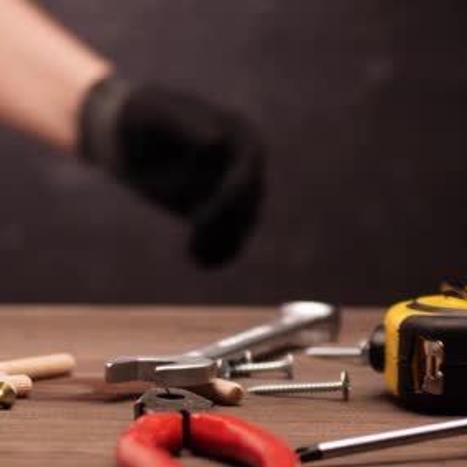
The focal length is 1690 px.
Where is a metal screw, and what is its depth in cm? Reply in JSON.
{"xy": [306, 387], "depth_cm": 61.8}
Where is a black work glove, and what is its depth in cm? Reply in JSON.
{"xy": [178, 160], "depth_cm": 131.7}
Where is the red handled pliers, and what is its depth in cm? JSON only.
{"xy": [208, 439], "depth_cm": 52.8}
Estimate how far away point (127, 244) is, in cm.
156.7
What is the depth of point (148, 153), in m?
1.332
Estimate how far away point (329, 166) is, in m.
1.577
